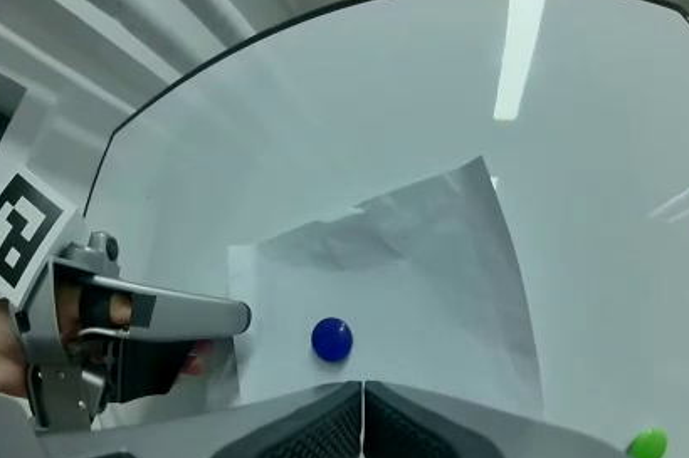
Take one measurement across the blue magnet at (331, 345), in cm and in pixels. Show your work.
True span ~ 3.0 cm
Endpoints: (331, 317), (331, 363)
Apparent span = 363 - 317 = 46 px
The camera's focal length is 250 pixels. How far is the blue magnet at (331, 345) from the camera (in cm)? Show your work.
Distance from the camera = focal length * true span / apparent span = 250 * 3.0 / 46 = 16.3 cm
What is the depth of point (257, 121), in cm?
25.1
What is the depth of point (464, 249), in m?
0.15
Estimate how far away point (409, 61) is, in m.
0.20
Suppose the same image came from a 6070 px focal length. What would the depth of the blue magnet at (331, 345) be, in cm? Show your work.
Distance from the camera = focal length * true span / apparent span = 6070 * 3.0 / 46 = 395.9 cm
